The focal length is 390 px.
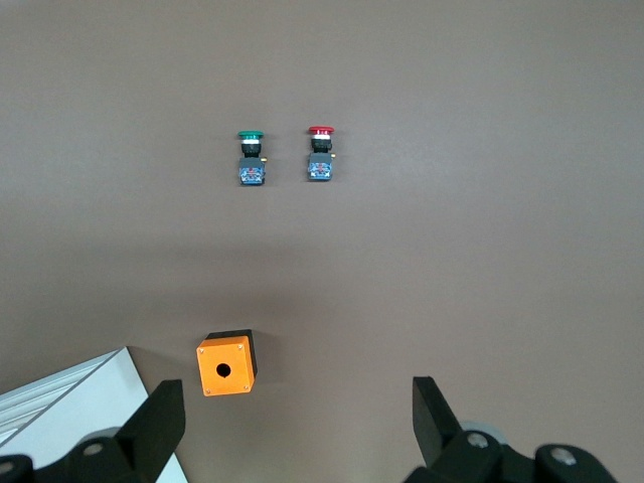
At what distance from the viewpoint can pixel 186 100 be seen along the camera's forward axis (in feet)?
1.94

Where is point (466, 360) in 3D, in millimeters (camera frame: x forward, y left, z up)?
(642, -235, -195)

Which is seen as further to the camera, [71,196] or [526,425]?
[526,425]

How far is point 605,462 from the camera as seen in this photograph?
2.180ft

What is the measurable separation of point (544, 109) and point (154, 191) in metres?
0.61

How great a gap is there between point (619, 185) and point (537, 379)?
0.34 m

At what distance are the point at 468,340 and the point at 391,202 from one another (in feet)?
0.85

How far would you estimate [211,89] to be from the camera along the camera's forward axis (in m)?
0.59

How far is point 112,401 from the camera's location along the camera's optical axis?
55.4cm

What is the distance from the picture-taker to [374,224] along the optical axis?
24.15 inches

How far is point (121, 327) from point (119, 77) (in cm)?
39.5

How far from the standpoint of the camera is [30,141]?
60.0 centimetres

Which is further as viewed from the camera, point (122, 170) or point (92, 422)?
point (122, 170)

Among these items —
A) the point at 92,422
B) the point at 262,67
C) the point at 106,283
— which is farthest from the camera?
the point at 106,283

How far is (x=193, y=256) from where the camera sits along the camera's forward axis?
622mm

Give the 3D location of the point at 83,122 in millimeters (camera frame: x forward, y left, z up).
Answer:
(596, 373, 187)

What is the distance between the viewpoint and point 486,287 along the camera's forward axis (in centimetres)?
62.5
